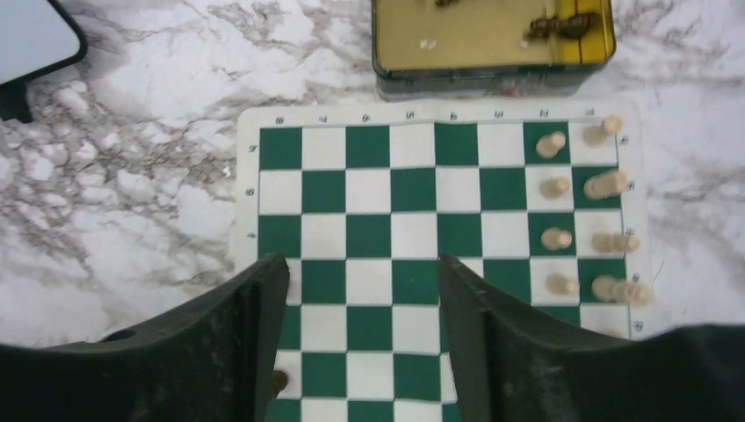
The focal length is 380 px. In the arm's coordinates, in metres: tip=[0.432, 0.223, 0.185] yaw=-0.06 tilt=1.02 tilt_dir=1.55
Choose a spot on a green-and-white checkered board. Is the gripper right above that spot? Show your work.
Green-and-white checkered board: pixel (381, 185)
Going straight down, the gripper lands at: (382, 266)
Error right in the image: about 0.000 m
Error up in the image: about 0.066 m
Image right, in the arm's axes = (cos(yaw), sin(yaw)) = (cos(-0.06), sin(-0.06)) = (0.998, -0.060)
Image up, in the arm's axes = (-sin(yaw), cos(yaw)) = (0.060, 0.998)
Move = error right * image right + error up * image up = 0.000 * (0.998, -0.060) + 0.066 * (0.060, 0.998) = (0.004, 0.066) m
Target = tip + move = (0.432, 0.223) + (0.004, 0.066) = (0.436, 0.289) m
Distance to move = sqrt(0.004^2 + 0.066^2) = 0.066 m
Lined up (within 0.02 m)? 0.066 >= 0.02, so no
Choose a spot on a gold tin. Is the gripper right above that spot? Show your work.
Gold tin: pixel (448, 48)
Going straight down, the gripper lands at: (382, 266)
Error right in the image: about 0.059 m
Error up in the image: about 0.182 m
Image right, in the arm's axes = (cos(yaw), sin(yaw)) = (cos(-0.06), sin(-0.06)) = (0.998, -0.060)
Image up, in the arm's axes = (-sin(yaw), cos(yaw)) = (0.060, 0.998)
Move = error right * image right + error up * image up = 0.059 * (0.998, -0.060) + 0.182 * (0.060, 0.998) = (0.070, 0.178) m
Target = tip + move = (0.432, 0.223) + (0.070, 0.178) = (0.502, 0.401) m
Distance to move = sqrt(0.070^2 + 0.178^2) = 0.191 m
Lined up (within 0.02 m)? 0.191 >= 0.02, so no
